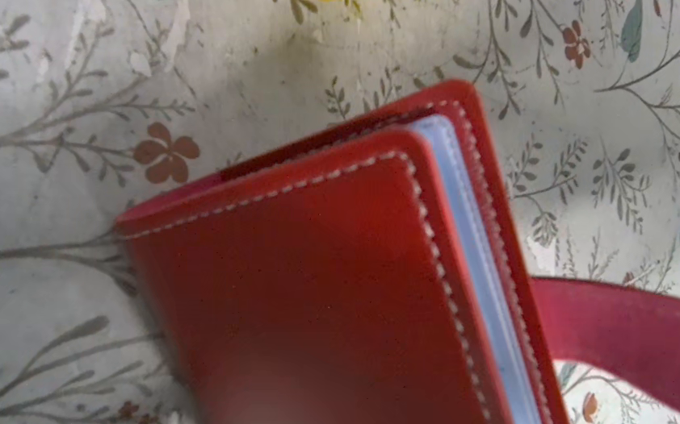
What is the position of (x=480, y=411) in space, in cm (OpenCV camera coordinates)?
(2.1, 2.8, 8.0)

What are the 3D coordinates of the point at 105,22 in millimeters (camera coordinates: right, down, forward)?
(-52, -39, 120)

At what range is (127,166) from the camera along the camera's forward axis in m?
0.121

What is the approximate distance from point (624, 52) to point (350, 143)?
0.225 metres

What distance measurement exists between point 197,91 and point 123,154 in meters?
0.023

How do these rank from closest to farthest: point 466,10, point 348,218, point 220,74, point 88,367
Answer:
point 348,218 → point 88,367 → point 220,74 → point 466,10

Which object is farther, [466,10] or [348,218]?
[466,10]

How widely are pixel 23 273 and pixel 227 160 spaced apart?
0.167 ft

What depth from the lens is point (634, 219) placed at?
0.835 feet

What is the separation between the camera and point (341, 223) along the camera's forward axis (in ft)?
0.266

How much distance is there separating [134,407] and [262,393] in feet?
0.112

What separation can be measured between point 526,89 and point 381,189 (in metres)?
0.153

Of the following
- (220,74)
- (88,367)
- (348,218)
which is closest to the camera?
(348,218)

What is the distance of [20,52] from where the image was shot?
0.359 feet

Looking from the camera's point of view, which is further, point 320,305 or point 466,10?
point 466,10

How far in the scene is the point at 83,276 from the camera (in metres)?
0.114

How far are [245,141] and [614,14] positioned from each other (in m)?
0.194

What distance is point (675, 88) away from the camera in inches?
11.12

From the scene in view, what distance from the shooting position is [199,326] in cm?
10.9

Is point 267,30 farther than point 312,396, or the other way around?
point 267,30

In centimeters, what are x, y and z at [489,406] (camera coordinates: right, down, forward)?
(2.2, 2.7, 7.9)

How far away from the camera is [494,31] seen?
0.654 ft

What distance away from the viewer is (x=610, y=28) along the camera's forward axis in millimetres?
247
